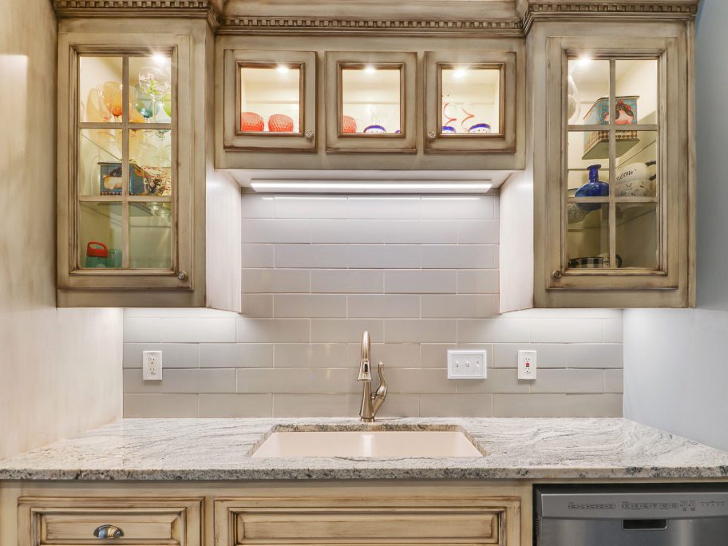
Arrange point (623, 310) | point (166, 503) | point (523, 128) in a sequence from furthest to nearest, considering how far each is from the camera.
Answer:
point (623, 310) > point (523, 128) > point (166, 503)

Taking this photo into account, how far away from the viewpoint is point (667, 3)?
1584mm

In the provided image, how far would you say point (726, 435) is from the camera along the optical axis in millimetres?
1453

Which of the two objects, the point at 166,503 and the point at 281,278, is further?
the point at 281,278

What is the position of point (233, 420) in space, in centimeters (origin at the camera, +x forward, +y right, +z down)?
(196, -47, 53)

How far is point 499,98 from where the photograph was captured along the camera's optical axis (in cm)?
168

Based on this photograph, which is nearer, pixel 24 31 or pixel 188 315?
pixel 24 31

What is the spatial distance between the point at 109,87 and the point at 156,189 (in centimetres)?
34

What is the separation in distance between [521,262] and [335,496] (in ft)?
2.91

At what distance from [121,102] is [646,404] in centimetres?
195

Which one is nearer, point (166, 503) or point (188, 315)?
point (166, 503)

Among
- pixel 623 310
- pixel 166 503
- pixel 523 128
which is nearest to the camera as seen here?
pixel 166 503

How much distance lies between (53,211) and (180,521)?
0.96 meters

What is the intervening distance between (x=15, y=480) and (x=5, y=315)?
0.41m

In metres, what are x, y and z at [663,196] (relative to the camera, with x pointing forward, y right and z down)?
(1.59, 0.88, -0.22)

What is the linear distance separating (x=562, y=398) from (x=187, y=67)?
5.52 feet

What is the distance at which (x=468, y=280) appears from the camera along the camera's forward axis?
201 centimetres

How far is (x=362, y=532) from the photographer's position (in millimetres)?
1370

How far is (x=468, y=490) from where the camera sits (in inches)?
53.6

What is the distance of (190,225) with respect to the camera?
5.27ft

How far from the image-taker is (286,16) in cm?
166

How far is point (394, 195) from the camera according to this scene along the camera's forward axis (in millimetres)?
2021

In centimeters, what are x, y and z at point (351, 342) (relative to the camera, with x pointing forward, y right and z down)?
(201, -4, 26)
